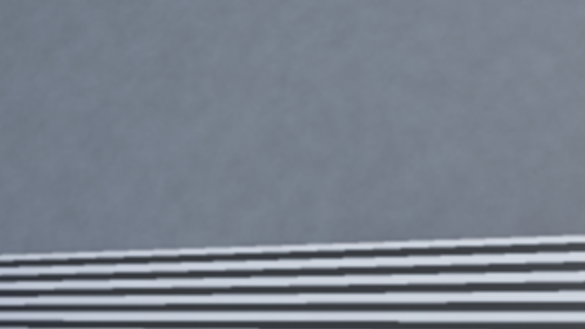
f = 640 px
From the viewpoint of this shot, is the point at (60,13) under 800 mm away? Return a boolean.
False
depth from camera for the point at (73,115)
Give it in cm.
Around 182.4 cm.
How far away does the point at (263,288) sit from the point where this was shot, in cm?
Around 44.6 cm.
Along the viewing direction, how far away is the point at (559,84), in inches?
Around 53.2 in.
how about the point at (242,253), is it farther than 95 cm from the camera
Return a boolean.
False
